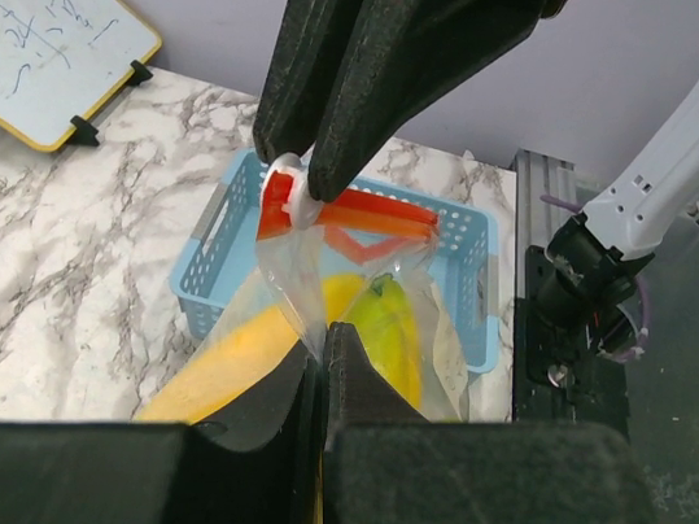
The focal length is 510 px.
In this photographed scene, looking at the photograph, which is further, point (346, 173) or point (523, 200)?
point (523, 200)

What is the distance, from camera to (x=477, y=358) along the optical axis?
1.525 ft

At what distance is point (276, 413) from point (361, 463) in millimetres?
53

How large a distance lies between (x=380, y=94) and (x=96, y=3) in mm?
787

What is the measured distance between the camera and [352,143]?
0.345 feet

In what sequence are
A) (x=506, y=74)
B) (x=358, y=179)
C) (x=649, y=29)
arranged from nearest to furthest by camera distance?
(x=358, y=179)
(x=649, y=29)
(x=506, y=74)

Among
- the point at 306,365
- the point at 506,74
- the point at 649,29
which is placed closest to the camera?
the point at 306,365

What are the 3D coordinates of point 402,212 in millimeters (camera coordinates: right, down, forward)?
(16, -15, 153)

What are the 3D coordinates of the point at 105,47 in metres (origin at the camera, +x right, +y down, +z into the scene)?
(-0.335, -0.295, 0.700)

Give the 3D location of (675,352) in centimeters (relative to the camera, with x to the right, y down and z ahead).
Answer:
(38.7, 10.7, 59.3)

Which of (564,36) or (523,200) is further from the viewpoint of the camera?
(523,200)

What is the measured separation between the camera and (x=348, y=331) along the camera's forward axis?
0.441ft

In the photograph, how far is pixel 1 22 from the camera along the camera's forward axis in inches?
24.03

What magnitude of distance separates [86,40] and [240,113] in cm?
21.9

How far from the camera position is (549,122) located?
750 mm

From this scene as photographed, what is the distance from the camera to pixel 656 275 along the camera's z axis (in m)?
0.671

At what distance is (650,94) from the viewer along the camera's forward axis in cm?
68.5

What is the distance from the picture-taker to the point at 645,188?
1.422ft

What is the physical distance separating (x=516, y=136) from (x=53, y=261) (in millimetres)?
646

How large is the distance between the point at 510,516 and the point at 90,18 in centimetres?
84.2

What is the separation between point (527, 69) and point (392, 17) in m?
0.685

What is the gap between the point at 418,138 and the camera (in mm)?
819

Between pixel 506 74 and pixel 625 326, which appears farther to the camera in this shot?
pixel 506 74
